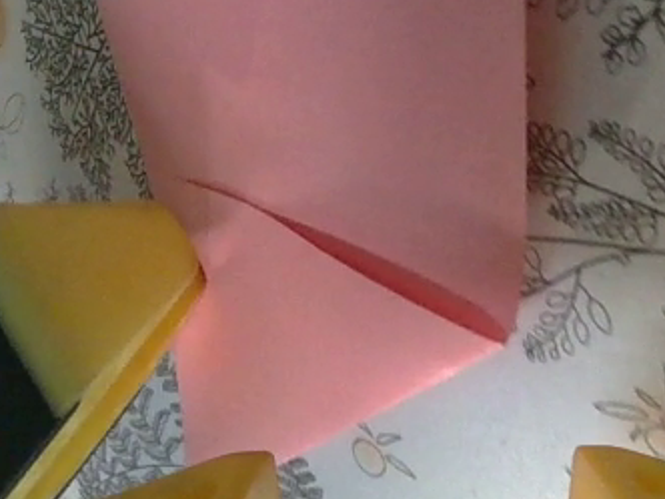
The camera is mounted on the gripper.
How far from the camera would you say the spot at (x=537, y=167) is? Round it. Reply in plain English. Depth: 0.10 metres.
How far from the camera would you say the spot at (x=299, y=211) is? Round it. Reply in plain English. Depth: 0.13 metres.
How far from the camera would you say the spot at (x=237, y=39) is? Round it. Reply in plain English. Depth: 0.13 metres.
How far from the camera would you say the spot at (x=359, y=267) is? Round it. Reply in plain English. Depth: 0.13 metres.
